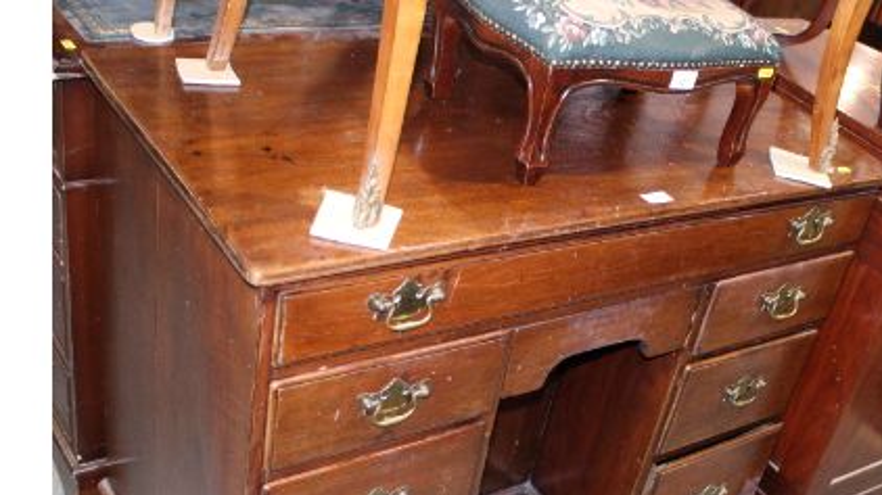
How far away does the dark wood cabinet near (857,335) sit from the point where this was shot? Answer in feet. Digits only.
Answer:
8.3
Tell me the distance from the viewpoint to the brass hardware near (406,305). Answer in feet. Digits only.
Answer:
6.3
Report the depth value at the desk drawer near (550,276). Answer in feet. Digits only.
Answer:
6.7
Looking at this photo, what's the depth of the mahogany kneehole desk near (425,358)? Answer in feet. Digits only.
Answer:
6.5
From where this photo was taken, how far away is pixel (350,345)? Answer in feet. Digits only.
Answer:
6.3
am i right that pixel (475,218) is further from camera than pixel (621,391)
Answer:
No
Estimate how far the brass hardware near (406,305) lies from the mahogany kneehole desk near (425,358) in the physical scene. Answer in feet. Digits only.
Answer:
0.3
